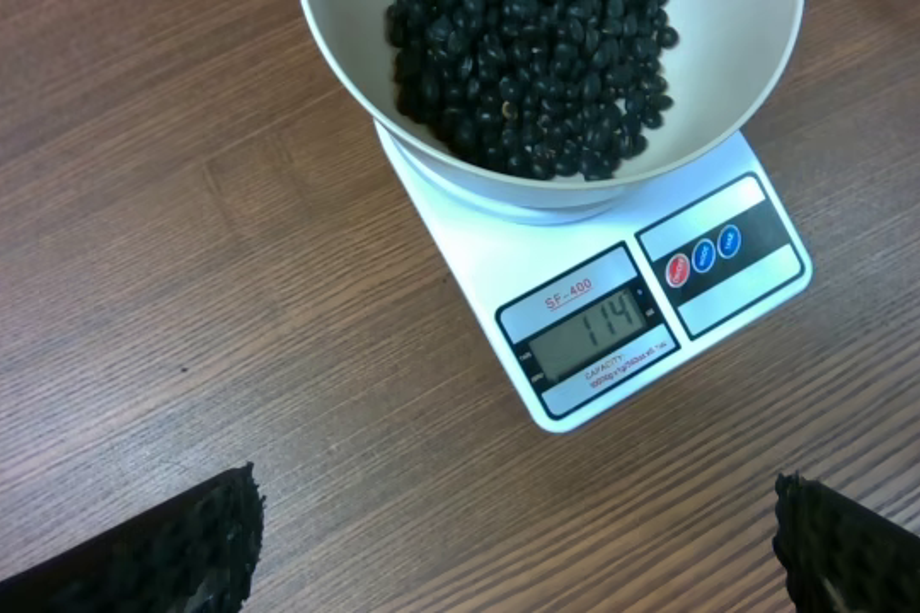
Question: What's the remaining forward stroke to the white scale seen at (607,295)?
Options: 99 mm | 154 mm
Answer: 154 mm

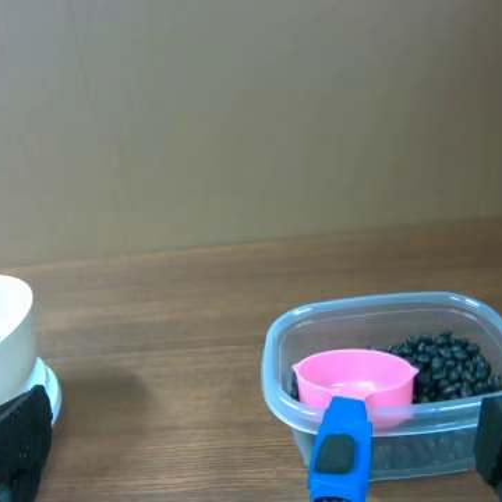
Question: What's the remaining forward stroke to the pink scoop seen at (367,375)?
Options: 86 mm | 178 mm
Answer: 178 mm

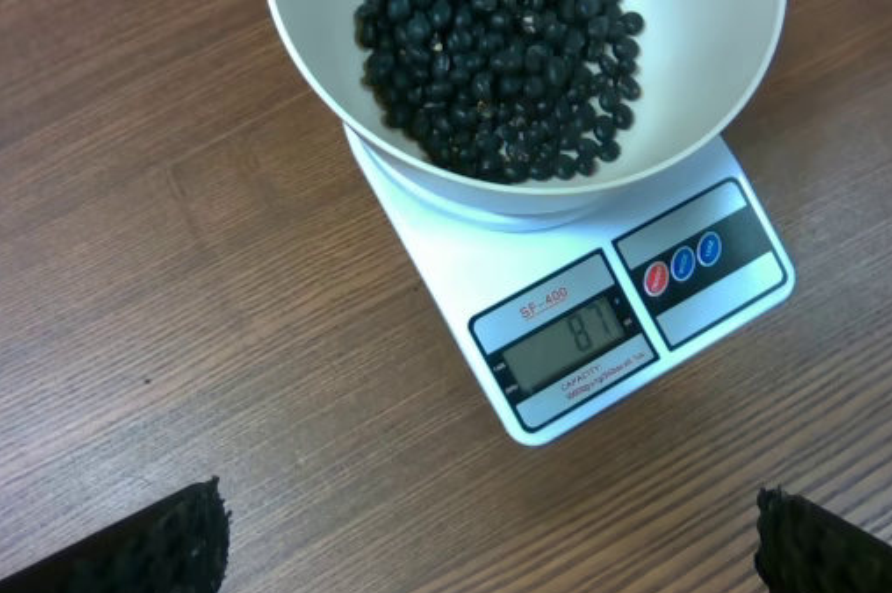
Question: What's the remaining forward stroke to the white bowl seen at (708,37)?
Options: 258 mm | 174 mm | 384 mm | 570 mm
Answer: 174 mm

